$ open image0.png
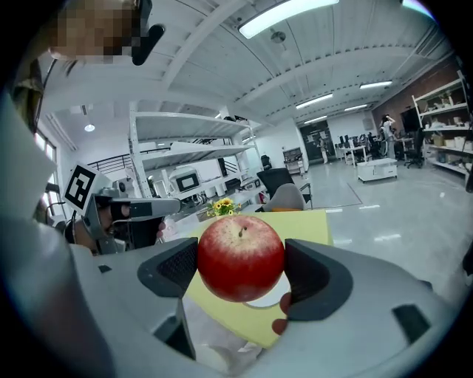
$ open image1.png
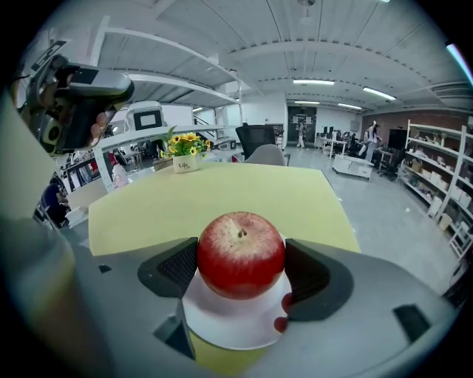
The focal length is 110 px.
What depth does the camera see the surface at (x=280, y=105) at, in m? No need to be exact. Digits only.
4.3
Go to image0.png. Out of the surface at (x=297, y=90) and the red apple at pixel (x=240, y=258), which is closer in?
red apple at pixel (x=240, y=258)
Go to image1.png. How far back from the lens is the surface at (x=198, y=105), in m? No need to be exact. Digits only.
1.6
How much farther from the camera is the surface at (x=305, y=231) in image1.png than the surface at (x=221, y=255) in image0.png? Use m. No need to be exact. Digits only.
0.1
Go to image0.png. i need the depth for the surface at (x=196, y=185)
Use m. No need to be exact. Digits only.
1.2
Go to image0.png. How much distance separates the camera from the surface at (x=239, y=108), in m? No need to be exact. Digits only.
3.0
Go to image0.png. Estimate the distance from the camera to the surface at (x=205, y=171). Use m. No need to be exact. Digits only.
5.4
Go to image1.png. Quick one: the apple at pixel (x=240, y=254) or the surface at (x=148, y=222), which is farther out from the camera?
surface at (x=148, y=222)
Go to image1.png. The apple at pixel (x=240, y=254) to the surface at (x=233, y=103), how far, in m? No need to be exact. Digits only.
2.1
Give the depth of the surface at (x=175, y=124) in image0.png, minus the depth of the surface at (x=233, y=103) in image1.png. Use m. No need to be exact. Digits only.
-0.4
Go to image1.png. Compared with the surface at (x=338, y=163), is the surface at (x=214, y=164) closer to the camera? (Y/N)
Y
